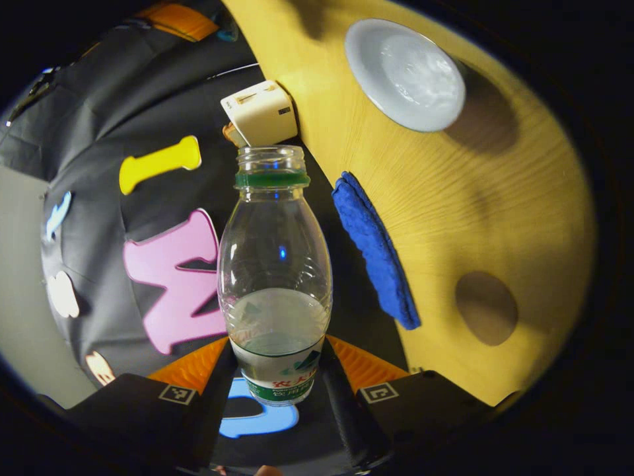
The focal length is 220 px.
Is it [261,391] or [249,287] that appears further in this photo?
[261,391]

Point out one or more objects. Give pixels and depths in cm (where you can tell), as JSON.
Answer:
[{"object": "printed label", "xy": [277, 385], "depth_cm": 10.1}, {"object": "water bottle", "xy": [274, 264]}]

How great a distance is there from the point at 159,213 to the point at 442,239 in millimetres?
646

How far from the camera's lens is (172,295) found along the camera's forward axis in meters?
0.427

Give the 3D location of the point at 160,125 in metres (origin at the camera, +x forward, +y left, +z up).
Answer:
(0.536, 0.564, 0.500)

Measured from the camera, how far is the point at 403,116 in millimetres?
81

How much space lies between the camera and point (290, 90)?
14.90 inches

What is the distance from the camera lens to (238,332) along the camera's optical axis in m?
0.092

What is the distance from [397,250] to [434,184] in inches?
7.01

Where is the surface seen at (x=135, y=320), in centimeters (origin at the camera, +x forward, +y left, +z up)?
(40.0, 50.5, -27.1)

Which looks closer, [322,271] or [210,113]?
[322,271]

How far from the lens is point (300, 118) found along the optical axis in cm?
46.7

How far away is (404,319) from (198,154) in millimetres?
713

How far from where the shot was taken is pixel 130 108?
471mm

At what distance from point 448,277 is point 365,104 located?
0.228 m

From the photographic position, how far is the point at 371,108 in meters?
0.183

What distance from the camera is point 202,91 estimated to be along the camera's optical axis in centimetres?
54.4
